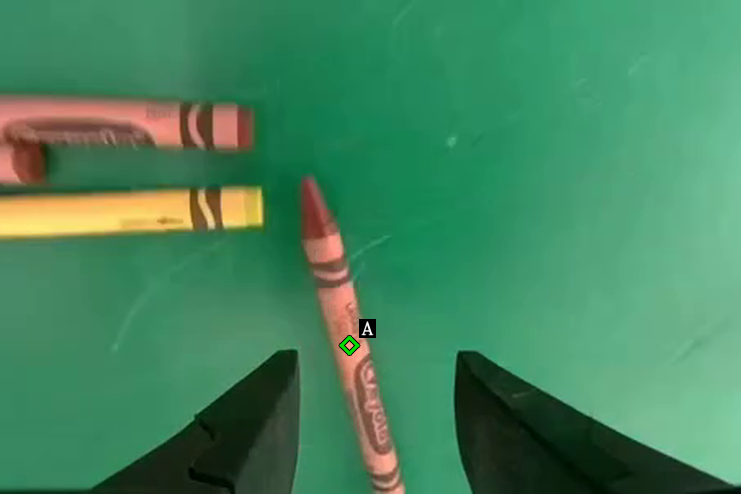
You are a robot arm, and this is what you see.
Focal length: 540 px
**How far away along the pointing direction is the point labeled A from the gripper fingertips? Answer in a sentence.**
Measured along the approach axis, the fingertips are short of the point labeled A by 2 cm.

